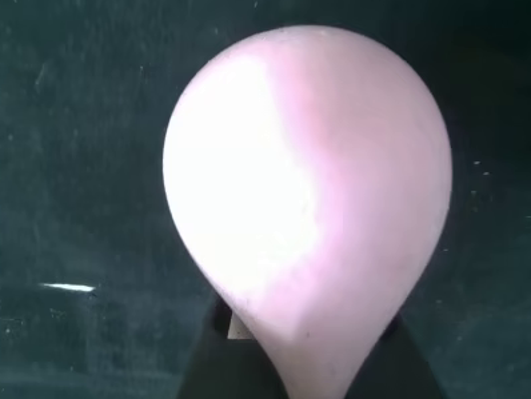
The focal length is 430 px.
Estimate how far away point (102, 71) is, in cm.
10.3
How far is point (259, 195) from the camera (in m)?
0.076
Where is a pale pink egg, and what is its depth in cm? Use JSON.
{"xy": [307, 190], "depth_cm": 7.3}
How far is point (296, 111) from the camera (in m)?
0.075
